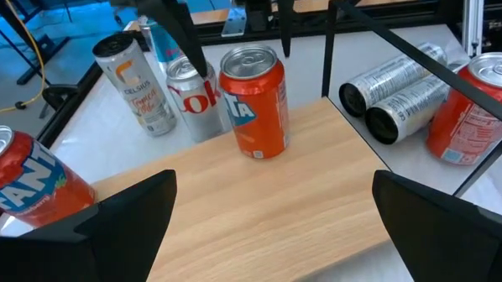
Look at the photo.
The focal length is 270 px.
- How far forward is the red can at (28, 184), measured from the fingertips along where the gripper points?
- Around 11.8 cm to go.
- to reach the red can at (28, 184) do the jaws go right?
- No.
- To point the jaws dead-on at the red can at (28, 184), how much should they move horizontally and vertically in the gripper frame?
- Shift 21.2 cm to the left and 7.2 cm down.
